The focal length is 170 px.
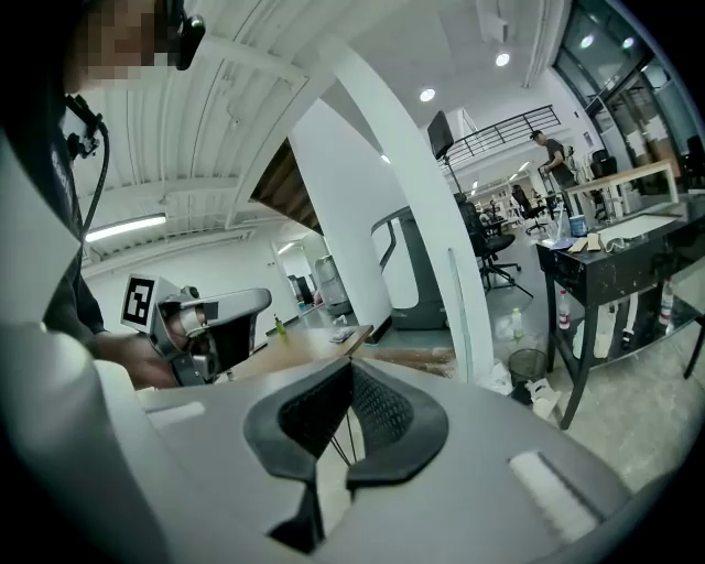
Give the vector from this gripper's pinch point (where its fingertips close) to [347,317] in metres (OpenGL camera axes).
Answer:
(-0.075, -0.607, -2.420)

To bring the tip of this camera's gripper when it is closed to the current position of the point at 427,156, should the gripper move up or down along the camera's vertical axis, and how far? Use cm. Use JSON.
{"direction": "up", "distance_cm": 60.8}

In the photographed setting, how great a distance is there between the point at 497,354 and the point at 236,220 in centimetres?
403.8

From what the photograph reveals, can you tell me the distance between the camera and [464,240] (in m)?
0.672

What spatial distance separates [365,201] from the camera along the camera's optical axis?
2035 mm

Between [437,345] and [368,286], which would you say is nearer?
[437,345]

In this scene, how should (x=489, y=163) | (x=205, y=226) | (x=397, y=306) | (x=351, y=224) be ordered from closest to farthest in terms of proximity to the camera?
(x=397, y=306) → (x=351, y=224) → (x=205, y=226) → (x=489, y=163)

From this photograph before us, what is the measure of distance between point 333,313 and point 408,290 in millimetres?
1898

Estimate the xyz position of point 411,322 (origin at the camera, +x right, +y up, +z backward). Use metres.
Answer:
(0.519, -0.416, -1.399)

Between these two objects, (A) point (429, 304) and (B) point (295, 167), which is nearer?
(A) point (429, 304)

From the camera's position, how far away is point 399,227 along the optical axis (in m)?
1.275

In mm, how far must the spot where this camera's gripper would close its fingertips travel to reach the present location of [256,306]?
131

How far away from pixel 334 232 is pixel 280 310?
2964 mm

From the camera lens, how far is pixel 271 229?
3.937 m

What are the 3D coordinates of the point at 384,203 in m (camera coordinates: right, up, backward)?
(0.508, 1.138, -2.484)

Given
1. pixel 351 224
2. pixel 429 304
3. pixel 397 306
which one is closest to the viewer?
pixel 429 304

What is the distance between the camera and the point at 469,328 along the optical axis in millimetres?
755

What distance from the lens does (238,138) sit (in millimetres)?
1324

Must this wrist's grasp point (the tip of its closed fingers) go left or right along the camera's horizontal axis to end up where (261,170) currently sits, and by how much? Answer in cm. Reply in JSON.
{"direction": "left", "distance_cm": 116.3}

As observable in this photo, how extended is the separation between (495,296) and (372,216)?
1665mm

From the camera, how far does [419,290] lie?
129.0 centimetres

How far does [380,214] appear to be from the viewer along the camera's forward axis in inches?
88.67

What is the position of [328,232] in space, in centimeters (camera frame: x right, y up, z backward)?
(-21.6, 38.0, -146.0)

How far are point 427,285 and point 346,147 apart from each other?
7.391 ft

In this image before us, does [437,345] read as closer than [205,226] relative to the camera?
Yes

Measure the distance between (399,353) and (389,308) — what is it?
642mm

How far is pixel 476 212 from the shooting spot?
185.3cm
